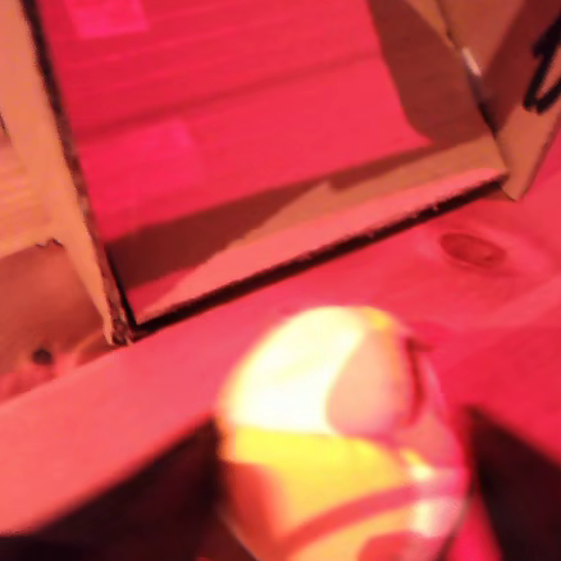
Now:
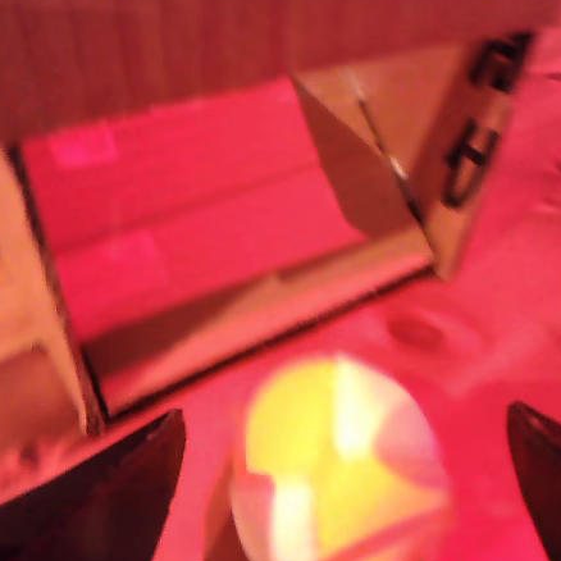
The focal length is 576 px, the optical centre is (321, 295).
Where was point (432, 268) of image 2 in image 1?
[501, 183]
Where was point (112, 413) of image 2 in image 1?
[140, 320]
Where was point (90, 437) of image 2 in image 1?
[115, 346]
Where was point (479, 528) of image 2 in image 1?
hidden
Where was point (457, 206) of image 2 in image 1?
[542, 109]
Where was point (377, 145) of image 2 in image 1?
[447, 33]
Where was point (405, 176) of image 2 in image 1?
[478, 72]
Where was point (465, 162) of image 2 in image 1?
[560, 52]
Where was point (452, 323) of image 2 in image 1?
[519, 246]
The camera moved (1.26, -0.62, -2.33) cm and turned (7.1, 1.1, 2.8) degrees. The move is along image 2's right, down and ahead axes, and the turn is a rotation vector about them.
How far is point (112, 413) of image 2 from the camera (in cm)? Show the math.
In image 1: (140, 320)
Lens distortion: small
With the camera's turn undone = (140, 320) rotated by (-7.1, -1.1, -2.8) degrees = (128, 402)
Shift in x = 128 - 112 = 16 px
Pixels from centre = 128 - 321 = -193 px
Depth = (focal length * move right - pixels from centre * move ahead) / shift = (576 * 1.26 - (-193) * (-2.33)) / 16 = (725.76 - 449.69) / 16 = 276.07 / 16 = 17.3 cm
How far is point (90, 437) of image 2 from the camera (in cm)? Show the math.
In image 1: (115, 346)
Lens distortion: small
With the camera's turn undone = (115, 346) rotated by (-7.1, -1.1, -2.8) degrees = (103, 430)
Shift in x = 103 - 90 = 13 px
Pixels from centre = 103 - 321 = -218 px
Depth = (focal length * move right - pixels from centre * move ahead) / shift = (576 * 1.26 - (-218) * (-2.33)) / 13 = (725.76 - 507.94) / 13 = 217.82 / 13 = 16.8 cm
